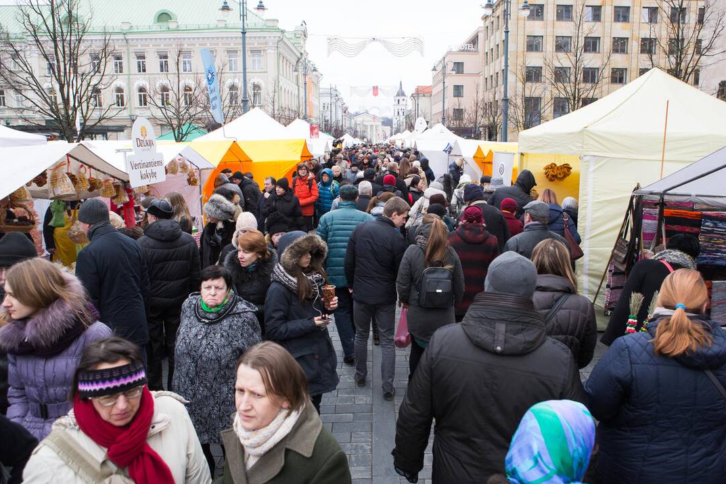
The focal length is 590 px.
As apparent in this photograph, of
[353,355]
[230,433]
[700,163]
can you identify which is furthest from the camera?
[353,355]

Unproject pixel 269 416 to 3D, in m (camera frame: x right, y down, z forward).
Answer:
(-0.36, 0.68, 2.29)

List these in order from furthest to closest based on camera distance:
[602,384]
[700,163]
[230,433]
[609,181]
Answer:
[609,181]
[700,163]
[602,384]
[230,433]

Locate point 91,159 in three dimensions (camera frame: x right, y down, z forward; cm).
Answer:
(-328, -100, 706)

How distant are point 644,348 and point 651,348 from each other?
0.03 m

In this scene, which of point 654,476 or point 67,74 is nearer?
point 654,476

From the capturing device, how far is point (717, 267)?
5834 millimetres

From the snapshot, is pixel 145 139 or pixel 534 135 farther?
pixel 534 135

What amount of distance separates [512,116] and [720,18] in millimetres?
26658

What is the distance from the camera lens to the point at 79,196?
7068 millimetres

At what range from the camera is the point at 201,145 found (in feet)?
40.9

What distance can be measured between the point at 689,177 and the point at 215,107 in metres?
10.3

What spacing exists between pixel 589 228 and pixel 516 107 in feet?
98.7

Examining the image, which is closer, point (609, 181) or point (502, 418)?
point (502, 418)

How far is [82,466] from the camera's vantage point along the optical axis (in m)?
2.17

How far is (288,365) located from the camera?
2348 millimetres

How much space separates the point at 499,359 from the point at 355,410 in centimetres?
307

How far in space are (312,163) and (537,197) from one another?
680cm

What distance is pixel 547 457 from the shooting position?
5.65 feet

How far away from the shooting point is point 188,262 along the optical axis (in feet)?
18.0

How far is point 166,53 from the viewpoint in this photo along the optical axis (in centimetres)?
5782

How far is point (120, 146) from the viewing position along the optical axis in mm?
10481

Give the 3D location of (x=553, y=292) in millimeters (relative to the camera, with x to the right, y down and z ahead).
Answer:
(1204, 320, 3692)
